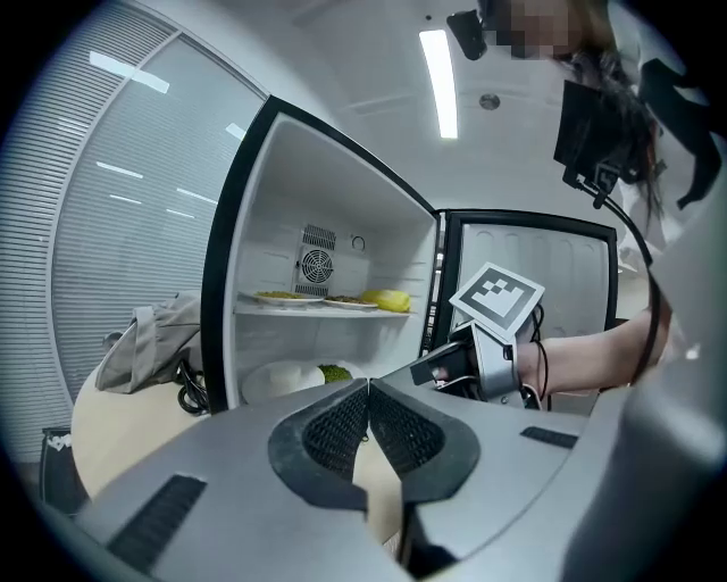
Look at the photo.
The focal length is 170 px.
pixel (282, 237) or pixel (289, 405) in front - Pixel (289, 405)
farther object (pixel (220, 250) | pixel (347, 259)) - Pixel (347, 259)
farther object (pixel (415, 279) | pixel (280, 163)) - Pixel (415, 279)
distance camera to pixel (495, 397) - 9.9 cm
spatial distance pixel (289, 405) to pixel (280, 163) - 31.0 cm
